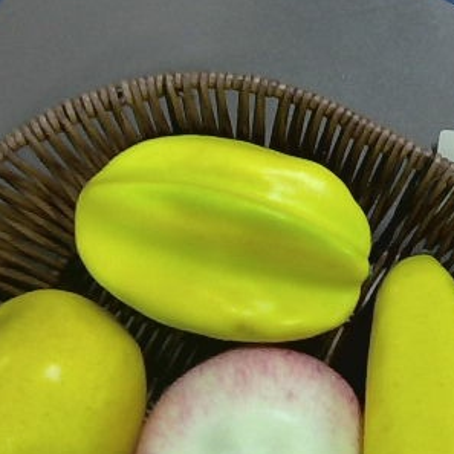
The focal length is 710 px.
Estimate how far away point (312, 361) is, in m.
0.241
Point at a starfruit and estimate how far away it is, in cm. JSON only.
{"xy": [236, 240], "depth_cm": 23.2}
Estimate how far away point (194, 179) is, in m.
0.235
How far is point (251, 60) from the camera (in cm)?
31.0
